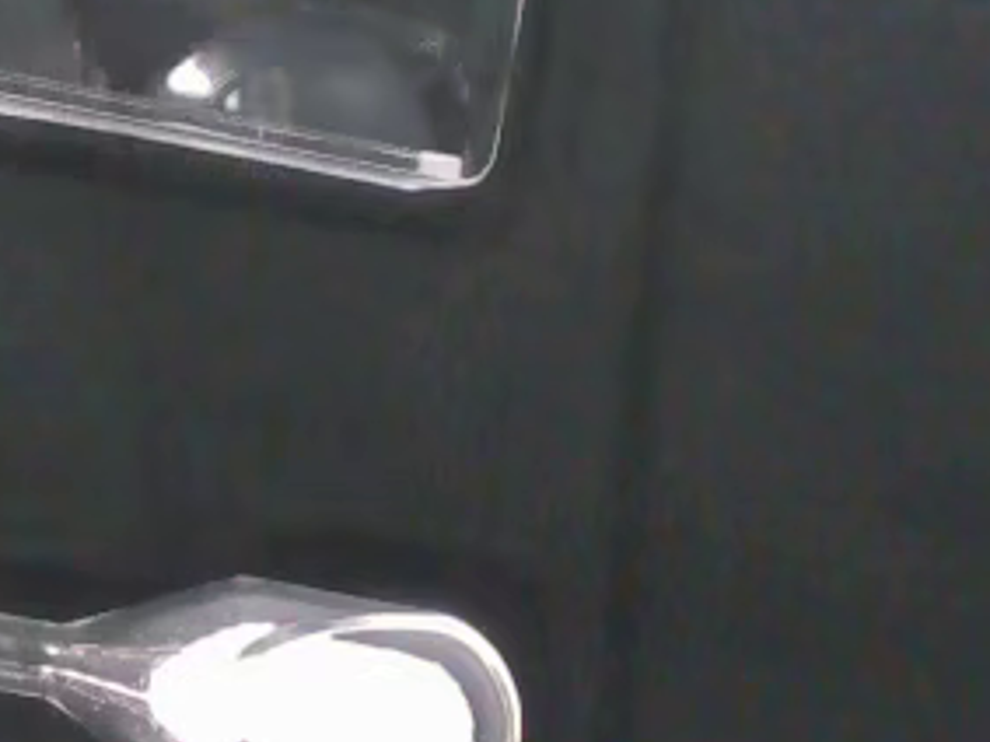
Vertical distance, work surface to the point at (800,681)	0 mm
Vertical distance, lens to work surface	345 mm
